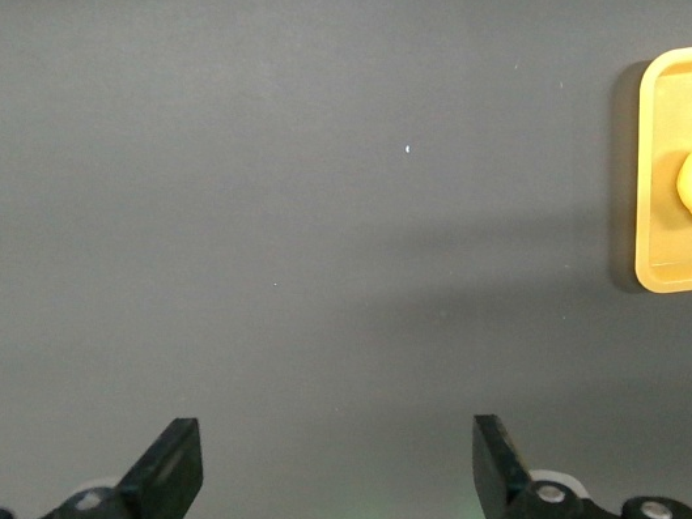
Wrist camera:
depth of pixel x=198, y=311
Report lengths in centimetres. Somewhere near 62.1 centimetres.
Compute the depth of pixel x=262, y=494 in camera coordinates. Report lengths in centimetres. Roughly 69.4 centimetres from the viewpoint.
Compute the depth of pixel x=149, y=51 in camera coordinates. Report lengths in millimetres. Pixel x=149, y=51 sits about 541 millimetres away.
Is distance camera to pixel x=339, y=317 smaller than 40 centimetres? no
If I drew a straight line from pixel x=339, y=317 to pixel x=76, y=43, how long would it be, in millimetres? I get 411 millimetres.
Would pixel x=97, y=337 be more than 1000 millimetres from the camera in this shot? no
